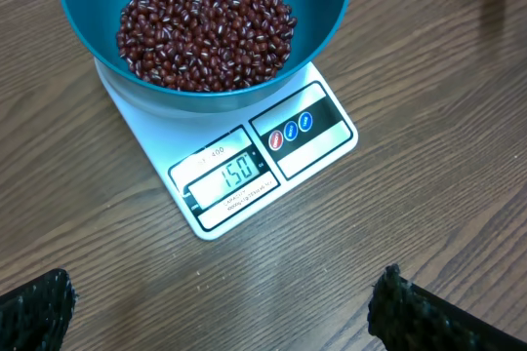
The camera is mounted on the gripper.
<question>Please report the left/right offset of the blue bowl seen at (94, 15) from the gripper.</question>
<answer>Estimate: 9 cm left.</answer>
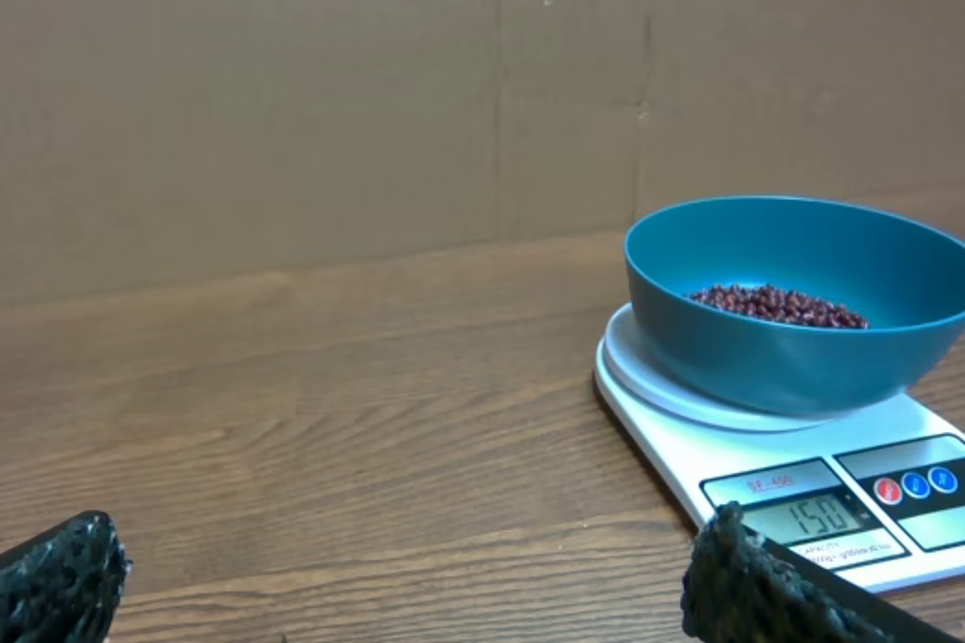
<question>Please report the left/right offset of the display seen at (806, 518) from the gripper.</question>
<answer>Estimate: 18 cm right.</answer>
